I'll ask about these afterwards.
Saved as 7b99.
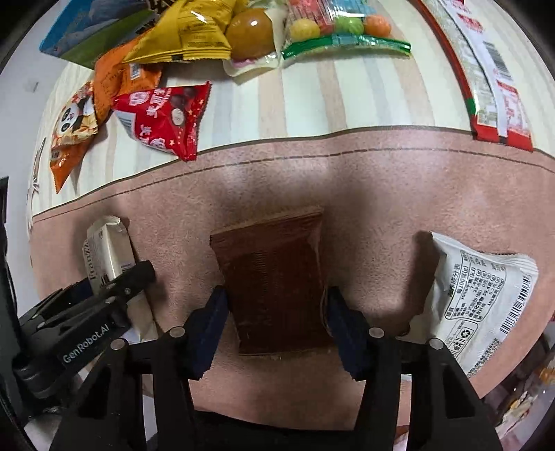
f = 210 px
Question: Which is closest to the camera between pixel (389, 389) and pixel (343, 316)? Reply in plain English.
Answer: Pixel (389, 389).

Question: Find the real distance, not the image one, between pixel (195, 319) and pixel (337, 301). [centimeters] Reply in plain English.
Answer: Roughly 6.8 cm in a straight line.

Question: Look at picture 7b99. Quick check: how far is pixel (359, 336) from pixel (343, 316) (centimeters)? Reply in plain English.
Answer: My estimate is 1.5 cm.

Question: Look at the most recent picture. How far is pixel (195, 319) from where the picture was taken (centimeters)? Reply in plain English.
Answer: 8.7 cm or so.

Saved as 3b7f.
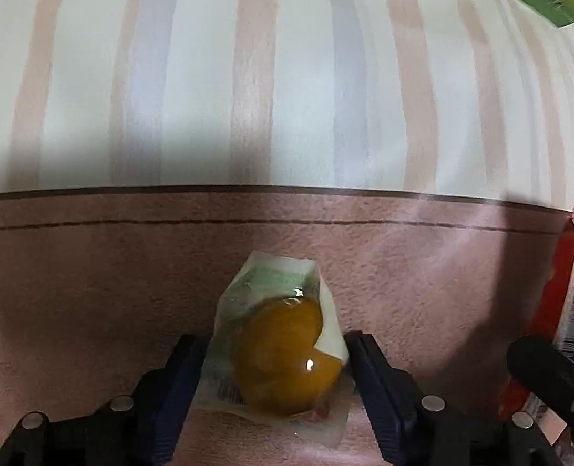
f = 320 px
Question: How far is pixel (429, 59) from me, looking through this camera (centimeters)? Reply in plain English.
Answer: Roughly 10.7 cm from the viewpoint.

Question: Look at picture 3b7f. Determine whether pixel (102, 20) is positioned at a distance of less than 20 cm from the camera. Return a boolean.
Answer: true

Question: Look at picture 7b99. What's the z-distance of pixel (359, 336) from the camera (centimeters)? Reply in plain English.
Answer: Pixel (359, 336) sits about 7.5 cm away.

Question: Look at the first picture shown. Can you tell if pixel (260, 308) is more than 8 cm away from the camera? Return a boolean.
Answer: true

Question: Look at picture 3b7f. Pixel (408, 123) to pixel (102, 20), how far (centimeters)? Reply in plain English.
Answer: Around 12.3 cm.

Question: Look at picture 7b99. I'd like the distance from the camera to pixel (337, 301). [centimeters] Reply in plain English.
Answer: The depth is 9.9 cm.

